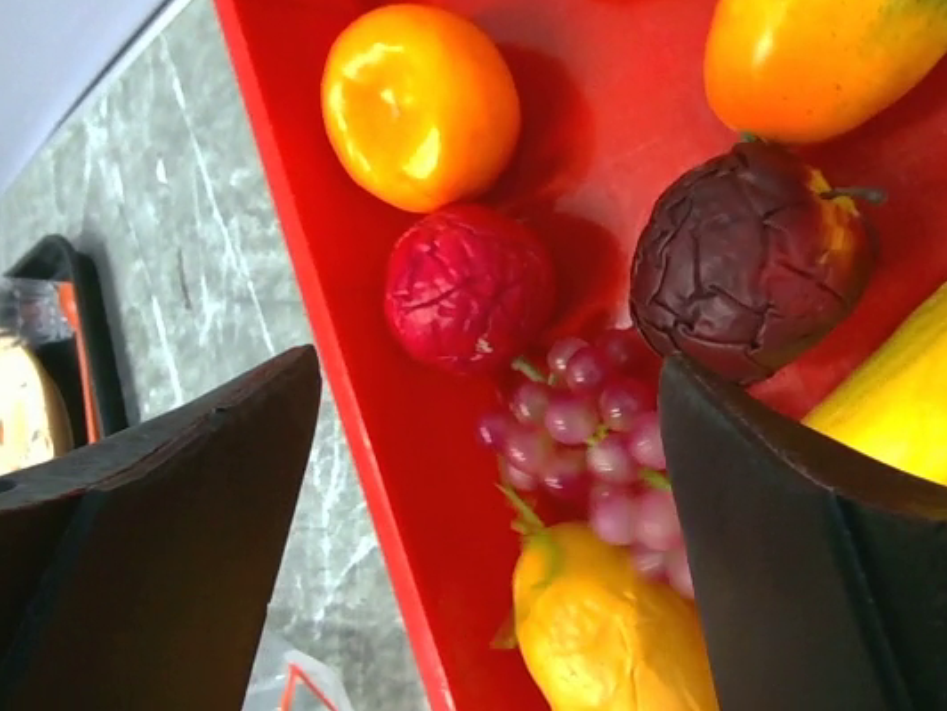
Q1. Tell me which way, left or right, the TCP should go for the fruit at (417, 88).
1. right
2. left
A1. 2

Q2. How far off is the fruit at (417, 88) from whoever took this picture?
1. 18 cm
2. 26 cm
3. 54 cm
4. 37 cm
A2. 2

